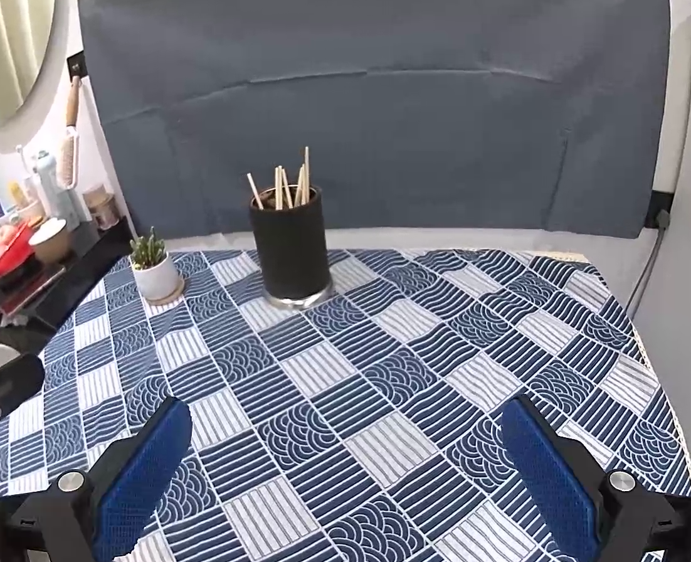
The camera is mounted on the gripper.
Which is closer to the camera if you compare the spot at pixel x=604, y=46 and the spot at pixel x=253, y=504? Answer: The spot at pixel x=253, y=504.
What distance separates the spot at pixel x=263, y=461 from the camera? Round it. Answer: 38 centimeters.
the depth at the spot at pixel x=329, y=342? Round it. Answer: 53 centimeters.
